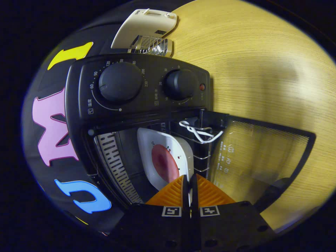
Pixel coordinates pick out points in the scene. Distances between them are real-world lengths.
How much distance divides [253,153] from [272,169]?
0.047 metres

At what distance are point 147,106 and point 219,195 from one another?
0.378 ft

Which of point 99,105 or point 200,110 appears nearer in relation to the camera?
point 99,105

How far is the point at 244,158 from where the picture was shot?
128 millimetres

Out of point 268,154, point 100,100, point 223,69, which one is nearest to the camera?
point 100,100

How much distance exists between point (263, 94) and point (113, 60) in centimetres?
17.5

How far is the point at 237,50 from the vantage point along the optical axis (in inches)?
4.36

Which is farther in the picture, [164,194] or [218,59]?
[218,59]

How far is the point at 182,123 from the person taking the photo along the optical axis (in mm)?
138

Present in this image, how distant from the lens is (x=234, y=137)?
0.458ft

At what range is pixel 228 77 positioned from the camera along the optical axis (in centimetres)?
13.4

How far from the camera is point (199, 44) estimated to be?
0.508 ft

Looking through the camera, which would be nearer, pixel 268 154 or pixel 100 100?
pixel 100 100

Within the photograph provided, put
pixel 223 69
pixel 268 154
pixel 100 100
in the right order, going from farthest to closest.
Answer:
pixel 223 69 > pixel 268 154 > pixel 100 100

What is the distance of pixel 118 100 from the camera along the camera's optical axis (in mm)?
82

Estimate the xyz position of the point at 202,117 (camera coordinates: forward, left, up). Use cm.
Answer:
(13.6, -4.2, 1.2)

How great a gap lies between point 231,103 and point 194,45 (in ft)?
0.519

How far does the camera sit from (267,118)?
0.332 feet

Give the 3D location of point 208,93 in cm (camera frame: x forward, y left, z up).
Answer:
(14.3, -5.5, 5.3)

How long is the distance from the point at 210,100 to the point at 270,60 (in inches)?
4.98

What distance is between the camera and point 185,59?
0.187 m

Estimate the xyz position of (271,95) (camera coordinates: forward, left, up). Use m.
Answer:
(0.092, -0.128, 0.046)

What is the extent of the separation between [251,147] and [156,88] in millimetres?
147
